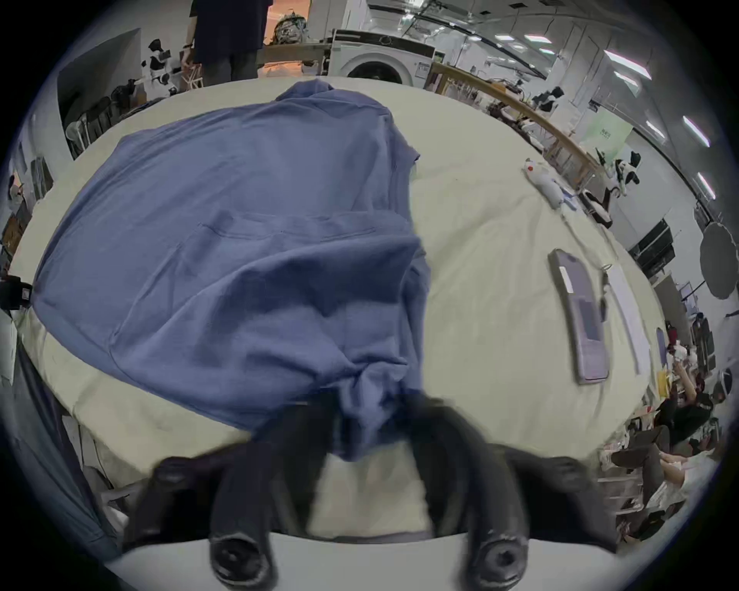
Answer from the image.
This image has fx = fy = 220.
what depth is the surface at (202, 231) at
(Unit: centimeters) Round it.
12 centimeters

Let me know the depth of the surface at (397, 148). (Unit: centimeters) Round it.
23 centimeters

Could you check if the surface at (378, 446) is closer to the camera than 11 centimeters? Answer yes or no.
Yes

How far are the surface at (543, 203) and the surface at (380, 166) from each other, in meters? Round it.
0.31 meters

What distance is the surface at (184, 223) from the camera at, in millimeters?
120 millimeters

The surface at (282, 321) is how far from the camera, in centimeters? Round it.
10 centimeters

